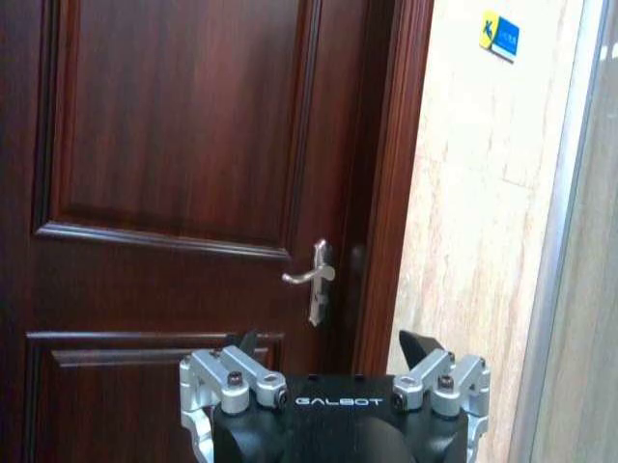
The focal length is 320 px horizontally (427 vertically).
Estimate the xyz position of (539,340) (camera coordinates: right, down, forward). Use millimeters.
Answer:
(618, 225, 849)

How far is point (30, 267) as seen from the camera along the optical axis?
20.45 inches

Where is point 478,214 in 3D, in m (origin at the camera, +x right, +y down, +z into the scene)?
(0.399, -0.030, 0.752)

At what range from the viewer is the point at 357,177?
694 millimetres

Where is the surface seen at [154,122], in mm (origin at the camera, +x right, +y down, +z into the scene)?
(-288, -149, 574)

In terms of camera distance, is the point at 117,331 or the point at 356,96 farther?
the point at 356,96

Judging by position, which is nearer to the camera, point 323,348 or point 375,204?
point 375,204

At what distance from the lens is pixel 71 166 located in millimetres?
533

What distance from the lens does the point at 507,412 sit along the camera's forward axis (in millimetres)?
862

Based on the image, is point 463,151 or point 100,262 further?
point 463,151

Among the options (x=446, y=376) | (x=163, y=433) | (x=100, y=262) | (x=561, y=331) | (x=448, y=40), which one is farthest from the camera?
(x=561, y=331)

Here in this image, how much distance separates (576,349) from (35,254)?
3.866 ft

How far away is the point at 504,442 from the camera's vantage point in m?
0.87

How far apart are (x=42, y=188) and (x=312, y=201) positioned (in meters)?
0.48

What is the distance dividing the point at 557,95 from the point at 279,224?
783mm

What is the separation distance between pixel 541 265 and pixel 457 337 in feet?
1.04

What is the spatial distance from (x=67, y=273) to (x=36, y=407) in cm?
18.2

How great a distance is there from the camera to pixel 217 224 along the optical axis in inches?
24.67

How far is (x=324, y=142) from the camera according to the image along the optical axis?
2.266 ft

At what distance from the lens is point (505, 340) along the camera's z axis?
832 millimetres

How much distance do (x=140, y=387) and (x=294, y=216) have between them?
1.281ft

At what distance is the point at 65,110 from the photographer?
0.52 meters

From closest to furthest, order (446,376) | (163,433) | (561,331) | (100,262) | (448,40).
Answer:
(446,376)
(100,262)
(163,433)
(448,40)
(561,331)
